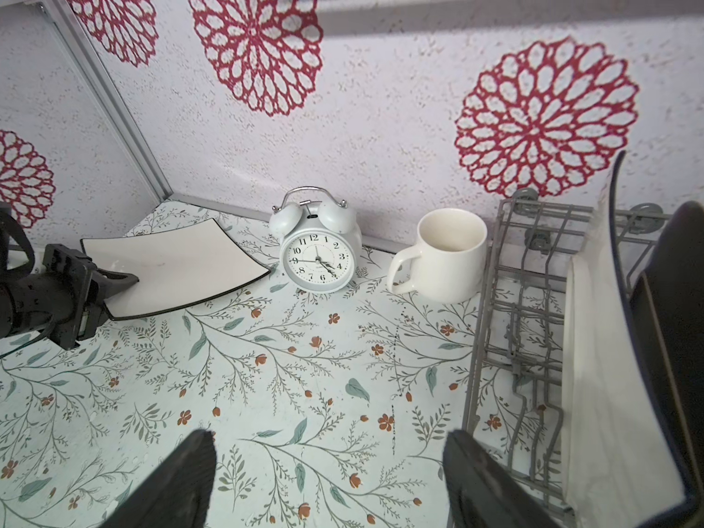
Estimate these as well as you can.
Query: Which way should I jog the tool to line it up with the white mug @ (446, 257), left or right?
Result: Right.
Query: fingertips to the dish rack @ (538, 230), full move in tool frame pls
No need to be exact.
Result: Right by 272 mm, down by 49 mm, forward by 330 mm.
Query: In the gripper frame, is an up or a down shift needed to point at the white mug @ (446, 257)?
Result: Down.
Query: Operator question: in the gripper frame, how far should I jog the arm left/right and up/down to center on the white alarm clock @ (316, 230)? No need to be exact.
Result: Left by 19 mm, down by 38 mm.
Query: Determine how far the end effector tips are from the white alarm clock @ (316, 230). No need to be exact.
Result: 300 mm.
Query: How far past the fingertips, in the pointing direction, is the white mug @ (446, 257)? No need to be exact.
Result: 266 mm.
